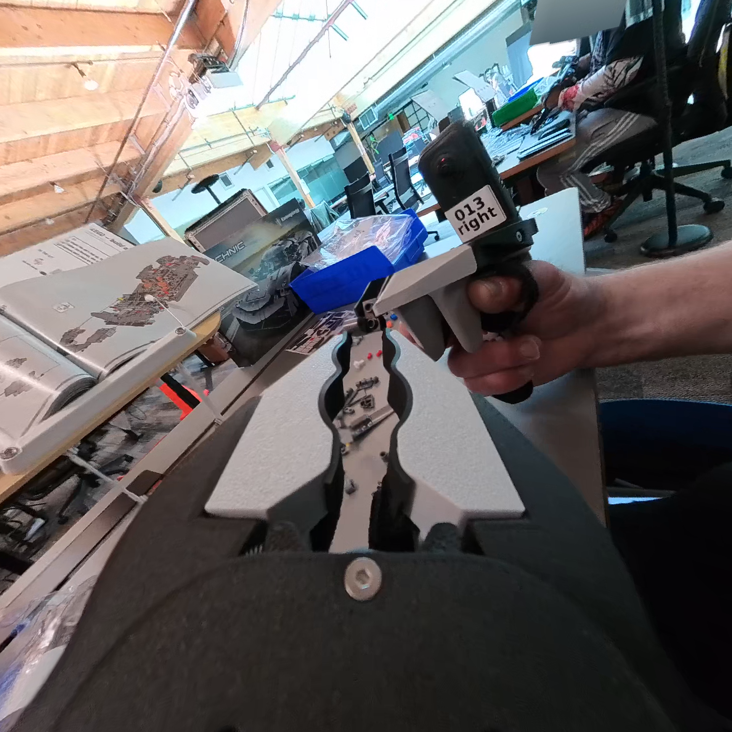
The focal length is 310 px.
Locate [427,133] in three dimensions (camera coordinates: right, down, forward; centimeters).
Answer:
(92.1, -350.4, 462.4)

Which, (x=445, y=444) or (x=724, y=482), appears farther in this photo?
(x=724, y=482)

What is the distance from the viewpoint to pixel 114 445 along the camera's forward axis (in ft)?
12.49

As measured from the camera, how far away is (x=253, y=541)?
6.0 centimetres

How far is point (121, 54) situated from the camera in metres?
3.58

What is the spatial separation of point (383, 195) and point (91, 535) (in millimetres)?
3777

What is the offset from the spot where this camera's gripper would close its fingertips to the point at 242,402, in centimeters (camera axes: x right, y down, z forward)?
(-24.0, 8.5, 44.4)

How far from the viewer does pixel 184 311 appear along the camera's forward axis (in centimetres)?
43.0

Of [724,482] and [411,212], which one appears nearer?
[724,482]

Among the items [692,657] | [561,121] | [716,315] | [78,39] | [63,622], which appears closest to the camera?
[716,315]

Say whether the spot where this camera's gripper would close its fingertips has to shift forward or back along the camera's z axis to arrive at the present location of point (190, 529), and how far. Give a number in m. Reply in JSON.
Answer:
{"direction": "back", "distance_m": 0.092}

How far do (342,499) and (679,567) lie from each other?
0.34 m

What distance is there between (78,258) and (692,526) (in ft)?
2.72

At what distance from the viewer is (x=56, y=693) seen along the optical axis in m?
0.04

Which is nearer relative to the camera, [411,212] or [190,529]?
[190,529]

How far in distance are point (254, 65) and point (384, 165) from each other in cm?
239.0

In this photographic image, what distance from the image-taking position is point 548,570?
0.05 meters

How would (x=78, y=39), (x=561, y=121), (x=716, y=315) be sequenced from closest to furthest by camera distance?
(x=716, y=315), (x=561, y=121), (x=78, y=39)

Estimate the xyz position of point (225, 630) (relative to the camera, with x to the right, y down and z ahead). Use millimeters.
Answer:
(-20, 38, 44)

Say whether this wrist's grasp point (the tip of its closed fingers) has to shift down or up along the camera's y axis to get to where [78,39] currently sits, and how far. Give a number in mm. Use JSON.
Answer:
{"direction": "up", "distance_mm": 3032}

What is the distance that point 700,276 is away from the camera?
0.716 ft

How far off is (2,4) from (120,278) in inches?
171.93

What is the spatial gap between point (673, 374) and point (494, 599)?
1.36 meters

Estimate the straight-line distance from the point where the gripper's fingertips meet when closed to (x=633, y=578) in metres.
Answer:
0.41

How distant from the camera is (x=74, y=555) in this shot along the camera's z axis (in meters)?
0.46

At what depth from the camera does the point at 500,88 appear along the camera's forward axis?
2.94 meters

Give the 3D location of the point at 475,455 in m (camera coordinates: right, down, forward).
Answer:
(0.027, 0.022, 0.075)
